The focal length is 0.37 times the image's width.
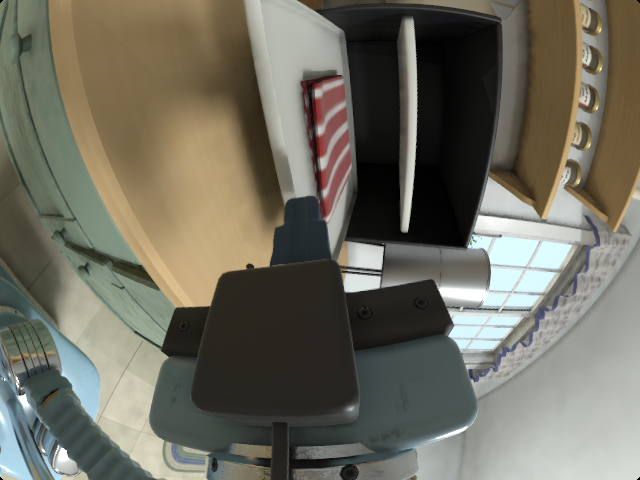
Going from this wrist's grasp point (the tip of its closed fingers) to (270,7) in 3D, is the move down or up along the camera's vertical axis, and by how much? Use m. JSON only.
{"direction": "up", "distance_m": 0.148}

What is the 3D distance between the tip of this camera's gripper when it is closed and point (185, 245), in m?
0.105

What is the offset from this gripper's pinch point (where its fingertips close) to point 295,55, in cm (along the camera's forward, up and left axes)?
(0.4, 14.0, 1.1)

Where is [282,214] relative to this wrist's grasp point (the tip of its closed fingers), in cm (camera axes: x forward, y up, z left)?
(19.6, 2.1, 4.6)

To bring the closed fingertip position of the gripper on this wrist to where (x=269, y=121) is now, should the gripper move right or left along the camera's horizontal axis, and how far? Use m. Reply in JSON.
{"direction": "left", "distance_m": 0.022}

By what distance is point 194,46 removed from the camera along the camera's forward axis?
138 millimetres

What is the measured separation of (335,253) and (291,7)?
1.022 ft

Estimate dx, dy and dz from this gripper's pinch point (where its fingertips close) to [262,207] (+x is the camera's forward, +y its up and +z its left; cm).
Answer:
(13.8, 2.4, 6.2)

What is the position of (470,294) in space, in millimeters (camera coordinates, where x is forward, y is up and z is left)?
(581, -156, -430)

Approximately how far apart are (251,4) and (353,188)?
0.404 metres

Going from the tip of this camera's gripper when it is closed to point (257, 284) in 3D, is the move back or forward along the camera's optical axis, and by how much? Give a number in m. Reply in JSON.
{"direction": "back", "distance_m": 0.104}

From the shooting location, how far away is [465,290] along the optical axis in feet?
1.909

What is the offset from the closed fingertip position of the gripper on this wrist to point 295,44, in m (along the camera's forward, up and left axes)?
(0.000, 0.151, 0.011)

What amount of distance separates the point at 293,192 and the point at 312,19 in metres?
0.202

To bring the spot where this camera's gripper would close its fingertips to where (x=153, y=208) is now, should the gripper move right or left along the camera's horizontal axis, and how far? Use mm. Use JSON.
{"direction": "left", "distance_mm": 109}

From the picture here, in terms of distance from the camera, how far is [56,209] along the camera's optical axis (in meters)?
0.248

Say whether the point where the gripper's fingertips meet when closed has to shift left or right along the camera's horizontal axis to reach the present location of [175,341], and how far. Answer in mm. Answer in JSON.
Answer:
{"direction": "left", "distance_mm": 38}

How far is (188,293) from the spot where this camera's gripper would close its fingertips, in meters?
0.123

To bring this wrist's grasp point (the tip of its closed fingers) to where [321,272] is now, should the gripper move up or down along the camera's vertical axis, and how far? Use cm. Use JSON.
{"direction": "down", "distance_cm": 2.4}

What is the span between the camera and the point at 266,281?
0.053 metres
